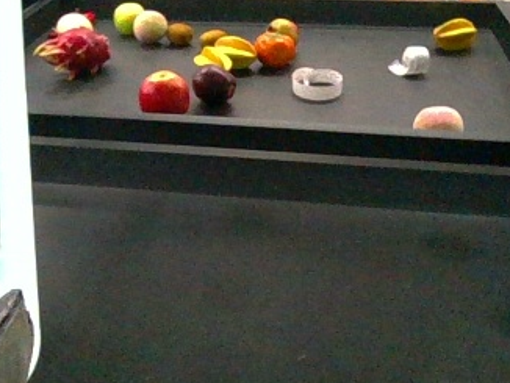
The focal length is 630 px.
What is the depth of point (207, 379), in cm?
63.5
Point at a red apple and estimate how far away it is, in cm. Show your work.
Pixel: (163, 94)
Opposite edges: (140, 92), (190, 92)
Span in the image = 190 - 140 = 50 px
Physical span ~ 9.0 cm
Depth = focal length * physical span / span in the image = 630 * 9.0 / 50 = 113.4 cm
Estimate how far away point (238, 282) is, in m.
0.76
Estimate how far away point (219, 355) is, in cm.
66.1
